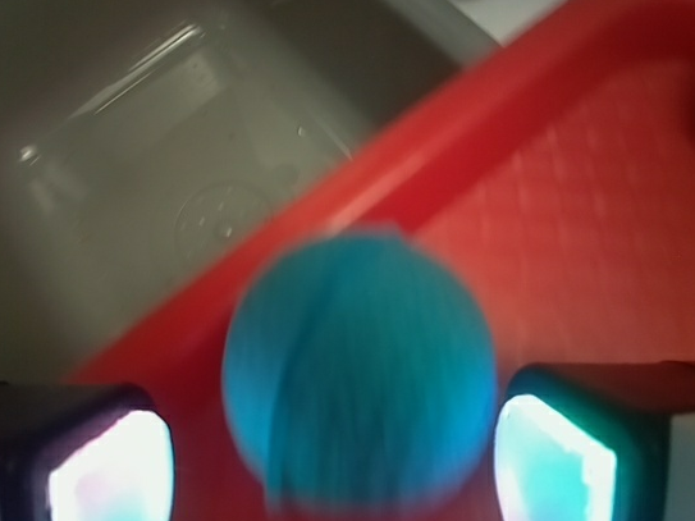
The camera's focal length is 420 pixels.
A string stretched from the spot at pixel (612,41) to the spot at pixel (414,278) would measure 84 mm.
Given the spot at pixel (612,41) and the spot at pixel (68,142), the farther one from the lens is the spot at pixel (68,142).
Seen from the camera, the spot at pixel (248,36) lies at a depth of 172 mm.
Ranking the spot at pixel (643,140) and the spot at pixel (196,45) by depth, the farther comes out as the spot at pixel (196,45).
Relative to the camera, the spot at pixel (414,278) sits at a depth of 66 mm.
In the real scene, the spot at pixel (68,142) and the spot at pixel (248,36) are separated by 89 mm, point to point.
